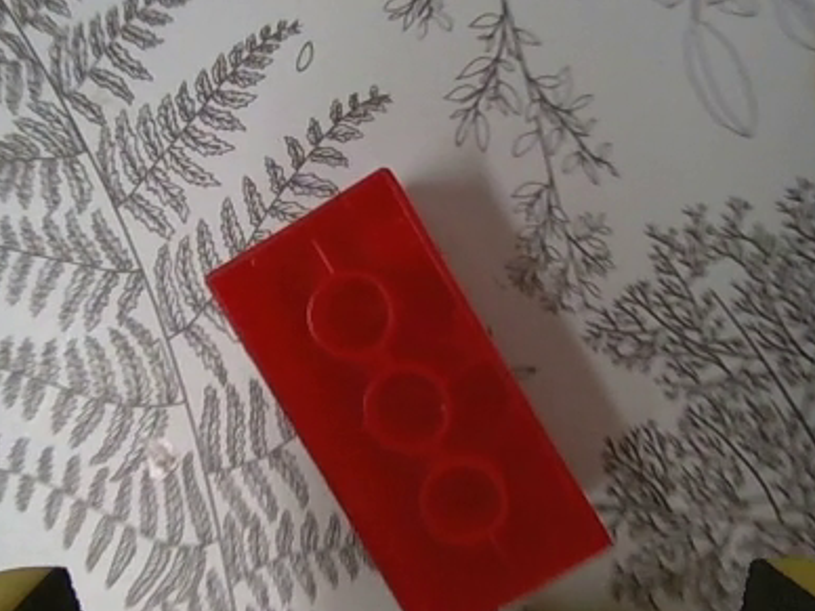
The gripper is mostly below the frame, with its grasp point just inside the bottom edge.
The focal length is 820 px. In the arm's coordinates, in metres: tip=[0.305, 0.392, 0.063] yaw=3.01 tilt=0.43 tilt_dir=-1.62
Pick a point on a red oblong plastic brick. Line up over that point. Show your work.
Red oblong plastic brick: pixel (412, 418)
Spot straight below the gripper: (417, 536)
Error right in the picture ≈ 0.000 m
Error up in the picture ≈ 0.017 m
Picture right, in the arm's axes = (cos(yaw), sin(yaw)) = (cos(3.01), sin(3.01)) = (-0.991, 0.131)
Picture up, in the arm's axes = (-sin(yaw), cos(yaw)) = (-0.131, -0.991)
Move = error right × picture right + error up × picture up = 0.000 × (-0.991, 0.131) + 0.017 × (-0.131, -0.991) = (-0.002, -0.017) m
Goal = tip + move = (0.305, 0.392) + (-0.002, -0.017) = (0.303, 0.375) m
Length of the move = √((-0.002)² + (-0.017)²) = 0.017 m
Lined up before moving (within 0.02 m)? 0.017 < 0.02, so yes
